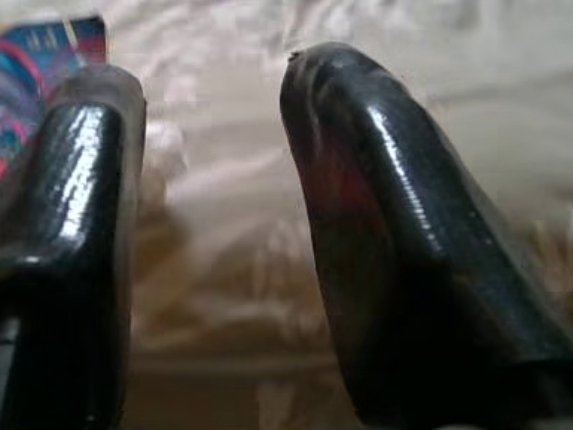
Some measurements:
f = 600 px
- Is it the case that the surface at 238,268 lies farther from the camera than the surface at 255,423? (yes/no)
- No.
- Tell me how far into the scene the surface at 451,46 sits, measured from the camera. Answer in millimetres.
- 440 mm.
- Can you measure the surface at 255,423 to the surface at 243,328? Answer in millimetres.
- 84 mm.
